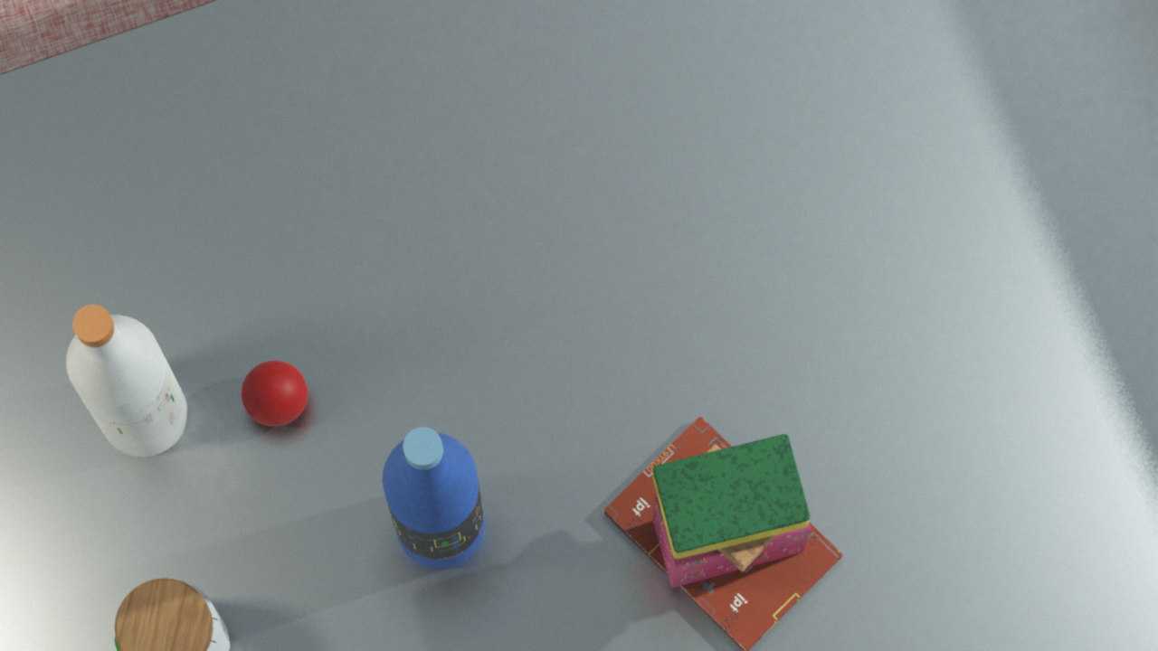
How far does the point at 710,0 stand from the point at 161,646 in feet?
2.501

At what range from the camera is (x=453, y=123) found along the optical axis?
2.852 metres

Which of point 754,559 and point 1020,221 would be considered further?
point 1020,221

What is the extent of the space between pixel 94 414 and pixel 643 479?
0.468 m

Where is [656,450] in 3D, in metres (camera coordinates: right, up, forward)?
(0.067, -0.108, 2.774)

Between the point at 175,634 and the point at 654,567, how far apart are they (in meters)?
0.415

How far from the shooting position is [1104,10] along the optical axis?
2.878 metres

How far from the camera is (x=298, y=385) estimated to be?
2.742 m

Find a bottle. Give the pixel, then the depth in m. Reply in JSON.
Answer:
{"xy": [126, 382], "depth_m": 2.576}

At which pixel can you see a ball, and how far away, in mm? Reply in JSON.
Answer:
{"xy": [274, 393], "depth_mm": 2731}

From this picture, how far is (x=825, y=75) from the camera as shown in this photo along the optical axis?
9.391ft

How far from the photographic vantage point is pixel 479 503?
2638mm

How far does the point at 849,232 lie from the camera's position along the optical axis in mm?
2824

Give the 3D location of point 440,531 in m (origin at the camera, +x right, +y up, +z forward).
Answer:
(-0.112, -0.166, 2.597)

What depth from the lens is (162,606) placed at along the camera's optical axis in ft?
8.615

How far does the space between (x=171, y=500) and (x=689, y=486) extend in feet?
1.547

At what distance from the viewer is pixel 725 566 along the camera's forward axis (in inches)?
106.14

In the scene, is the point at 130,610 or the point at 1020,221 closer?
the point at 130,610
